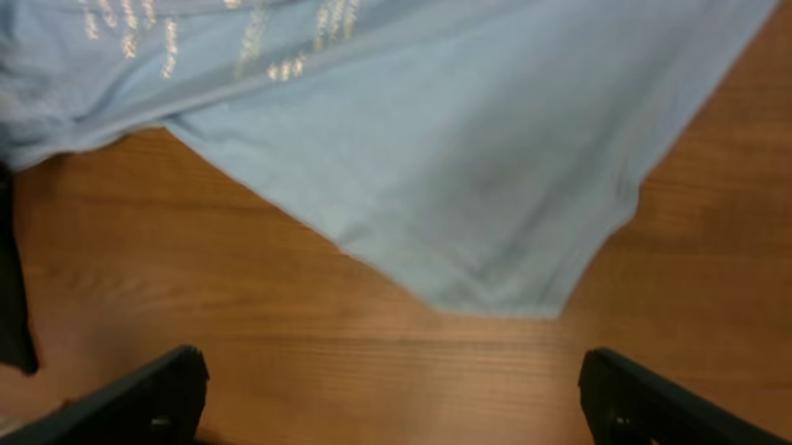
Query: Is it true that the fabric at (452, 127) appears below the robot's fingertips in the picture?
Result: no
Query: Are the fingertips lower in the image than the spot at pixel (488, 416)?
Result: no
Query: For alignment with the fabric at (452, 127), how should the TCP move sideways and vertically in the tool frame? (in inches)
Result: right 1.5, then up 0.6
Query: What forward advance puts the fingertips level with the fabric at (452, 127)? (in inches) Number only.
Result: 8.0
